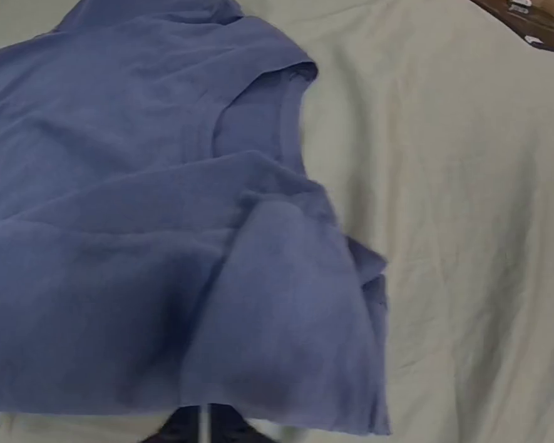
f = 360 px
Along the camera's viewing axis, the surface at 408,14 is 0.34m out.
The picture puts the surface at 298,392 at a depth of 0.14m.
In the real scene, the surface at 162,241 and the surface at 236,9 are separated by 0.25m, point to point.
